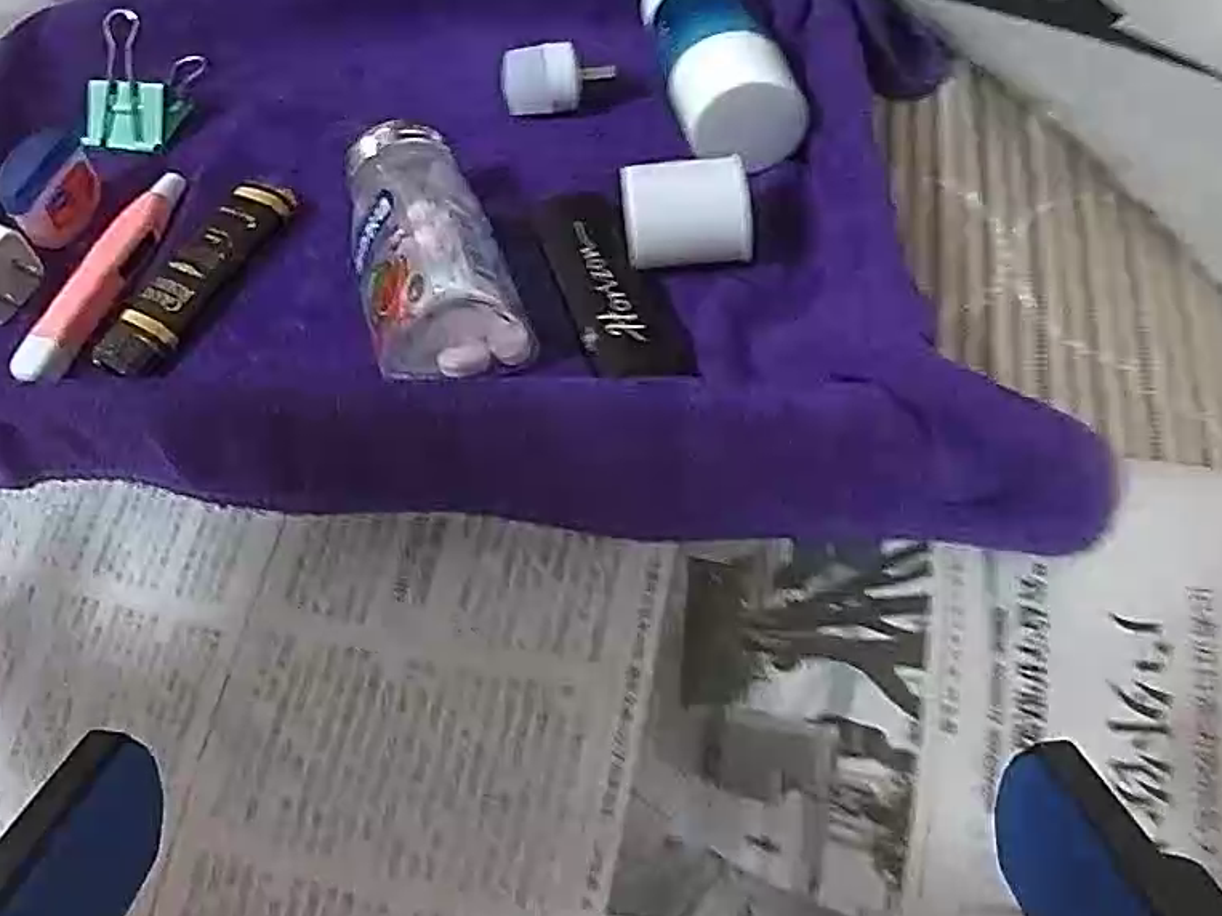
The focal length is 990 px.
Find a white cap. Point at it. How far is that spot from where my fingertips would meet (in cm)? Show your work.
Where the fingertips would meet: at (590, 733), depth ≈ 12.9 cm
White cap: at (686, 212), depth ≈ 25.0 cm
Ahead = object depth - fingertip depth = 25.0 - 12.9 = 12.1 cm
Right of the fingertips ≈ 2.6 cm
Down from the fingertips ≈ -10.2 cm
Total distance = √(ahead² + right² + down²) = √(12.1² + 2.6² + (-10.2)²) = 16.0 cm
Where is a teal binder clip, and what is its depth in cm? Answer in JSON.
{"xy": [141, 108], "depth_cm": 32.0}
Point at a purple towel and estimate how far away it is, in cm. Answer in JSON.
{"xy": [306, 447], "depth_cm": 22.5}
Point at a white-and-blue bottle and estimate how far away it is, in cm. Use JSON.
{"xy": [718, 63], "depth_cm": 26.5}
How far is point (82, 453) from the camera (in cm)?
24.2
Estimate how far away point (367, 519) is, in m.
0.242
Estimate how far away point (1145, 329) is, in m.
0.250
